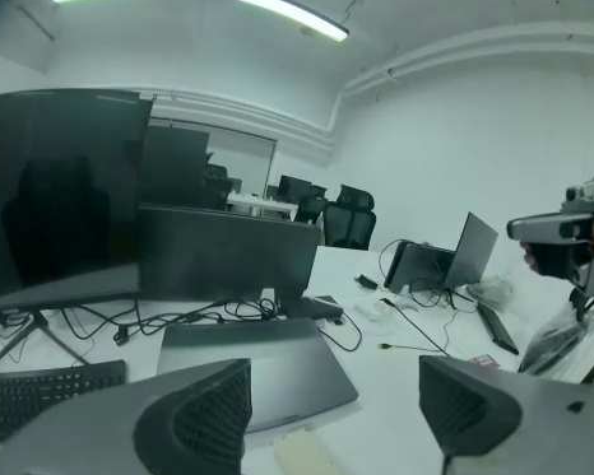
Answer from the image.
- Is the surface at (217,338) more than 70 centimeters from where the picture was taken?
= No.
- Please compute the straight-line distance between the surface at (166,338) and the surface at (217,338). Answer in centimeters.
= 11.0
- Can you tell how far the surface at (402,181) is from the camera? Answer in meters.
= 1.987
